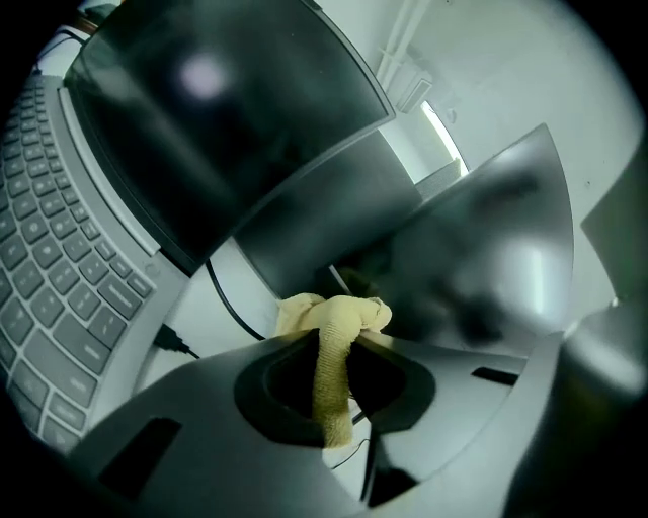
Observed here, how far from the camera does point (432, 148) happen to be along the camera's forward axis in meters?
1.974

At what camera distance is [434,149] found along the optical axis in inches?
77.46

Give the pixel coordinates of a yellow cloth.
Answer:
(335, 349)
